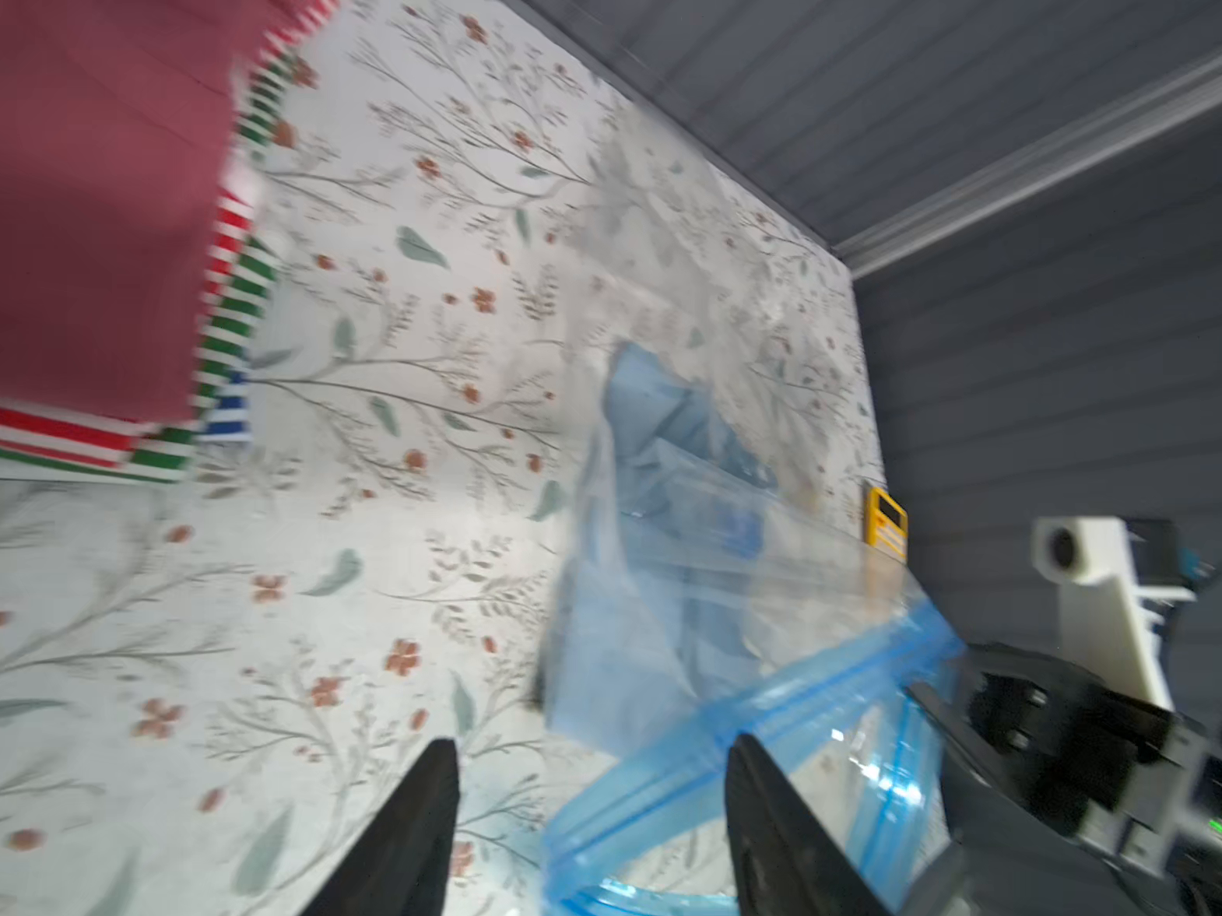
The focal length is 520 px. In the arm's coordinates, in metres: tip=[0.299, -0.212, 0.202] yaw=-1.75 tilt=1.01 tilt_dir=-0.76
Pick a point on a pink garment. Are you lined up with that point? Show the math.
Pink garment: at (37, 138)
Where the gripper would land if it went straight down: (310, 698)
Gap right in the picture ≈ -0.119 m
Gap up in the picture ≈ 0.163 m
Picture right, in the arm's axes = (cos(yaw), sin(yaw)) = (cos(-1.75), sin(-1.75)) = (-0.178, -0.984)
Picture up, in the arm's axes = (-sin(yaw), cos(yaw)) = (0.984, -0.178)
Move = gap right * picture right + gap up * picture up = -0.119 * (-0.178, -0.984) + 0.163 * (0.984, -0.178) = (0.182, 0.088) m
Target = tip + move = (0.299, -0.212) + (0.182, 0.088) = (0.481, -0.124) m
Distance to move = sqrt(0.182^2 + 0.088^2) = 0.202 m
Lined up (within 0.02 m)? 0.202 >= 0.02, so no
